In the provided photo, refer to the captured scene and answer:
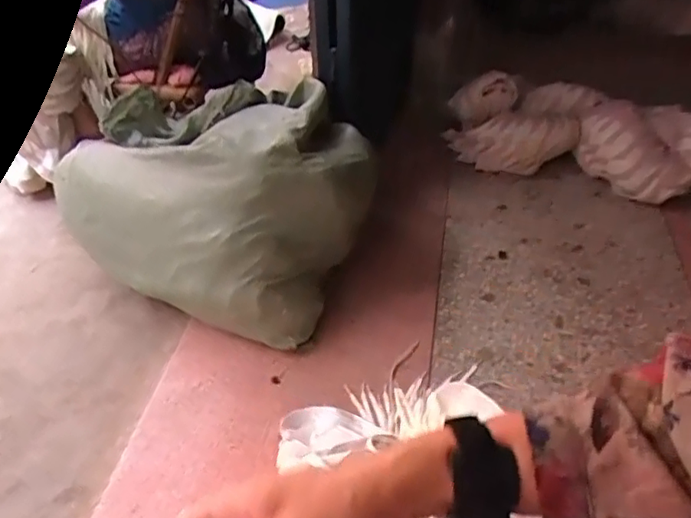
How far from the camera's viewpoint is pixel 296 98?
1362 mm

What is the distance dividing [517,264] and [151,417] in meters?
0.874

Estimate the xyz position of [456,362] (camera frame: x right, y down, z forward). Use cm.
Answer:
(21.8, 20.5, 118.7)

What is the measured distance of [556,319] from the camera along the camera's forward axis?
1.274 metres

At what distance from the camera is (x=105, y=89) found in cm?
163.7

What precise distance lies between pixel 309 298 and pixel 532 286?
19.97 inches

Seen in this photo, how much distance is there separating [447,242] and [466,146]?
0.406 metres

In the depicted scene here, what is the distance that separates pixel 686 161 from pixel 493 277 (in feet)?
2.176

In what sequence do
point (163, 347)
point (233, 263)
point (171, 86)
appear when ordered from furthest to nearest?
1. point (171, 86)
2. point (163, 347)
3. point (233, 263)

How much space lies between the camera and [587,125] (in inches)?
66.96

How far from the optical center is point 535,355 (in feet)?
3.914

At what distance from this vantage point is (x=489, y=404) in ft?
3.269

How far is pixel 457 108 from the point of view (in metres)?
1.713

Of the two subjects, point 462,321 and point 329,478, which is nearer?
point 329,478

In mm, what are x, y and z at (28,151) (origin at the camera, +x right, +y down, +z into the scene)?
(-860, -292, 1635)

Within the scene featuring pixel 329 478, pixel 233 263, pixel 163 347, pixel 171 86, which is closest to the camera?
pixel 329 478

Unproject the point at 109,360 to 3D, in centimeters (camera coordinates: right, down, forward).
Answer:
(-50.0, 21.5, 127.3)

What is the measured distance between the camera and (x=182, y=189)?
1120mm

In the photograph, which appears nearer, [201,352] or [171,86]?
[201,352]

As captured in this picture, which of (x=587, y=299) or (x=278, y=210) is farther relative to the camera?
(x=587, y=299)

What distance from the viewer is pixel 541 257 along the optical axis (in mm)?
1449

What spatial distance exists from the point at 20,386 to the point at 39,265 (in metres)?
0.445

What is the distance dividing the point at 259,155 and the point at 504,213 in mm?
744
